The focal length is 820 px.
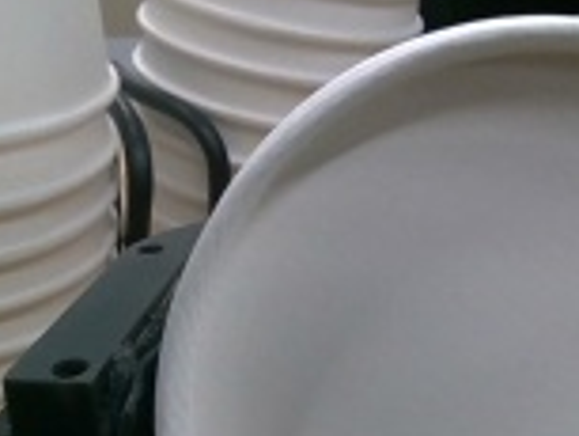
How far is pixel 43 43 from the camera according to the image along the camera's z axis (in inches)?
7.42

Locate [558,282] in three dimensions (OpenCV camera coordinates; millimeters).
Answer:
(26, 6, 75)

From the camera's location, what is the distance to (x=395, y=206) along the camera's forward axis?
77 mm

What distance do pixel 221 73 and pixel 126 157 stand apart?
1.48 inches

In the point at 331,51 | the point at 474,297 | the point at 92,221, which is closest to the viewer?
the point at 474,297

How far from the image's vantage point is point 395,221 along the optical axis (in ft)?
0.253

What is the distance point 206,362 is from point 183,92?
17.9 centimetres

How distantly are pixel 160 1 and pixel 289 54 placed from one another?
1.67 inches

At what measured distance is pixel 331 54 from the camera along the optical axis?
237 millimetres

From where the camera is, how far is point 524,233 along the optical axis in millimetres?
76

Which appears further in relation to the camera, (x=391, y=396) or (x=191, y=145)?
(x=191, y=145)

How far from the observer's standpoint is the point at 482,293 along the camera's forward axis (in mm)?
76

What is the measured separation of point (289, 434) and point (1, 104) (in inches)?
5.05

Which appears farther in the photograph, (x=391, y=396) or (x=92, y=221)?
(x=92, y=221)

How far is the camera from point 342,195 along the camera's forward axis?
7.8cm

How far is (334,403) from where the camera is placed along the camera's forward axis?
0.079 metres

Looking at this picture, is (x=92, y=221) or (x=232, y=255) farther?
(x=92, y=221)

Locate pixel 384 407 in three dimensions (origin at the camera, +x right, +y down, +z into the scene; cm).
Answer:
(0.9, 1.8, 7.8)

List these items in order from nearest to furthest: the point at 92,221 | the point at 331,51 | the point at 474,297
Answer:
the point at 474,297
the point at 92,221
the point at 331,51

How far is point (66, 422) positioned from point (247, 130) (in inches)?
6.96

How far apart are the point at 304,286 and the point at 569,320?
0.025 metres

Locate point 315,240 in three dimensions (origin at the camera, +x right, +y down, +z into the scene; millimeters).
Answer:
(3, 2, 78)

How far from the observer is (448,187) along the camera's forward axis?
0.251 ft
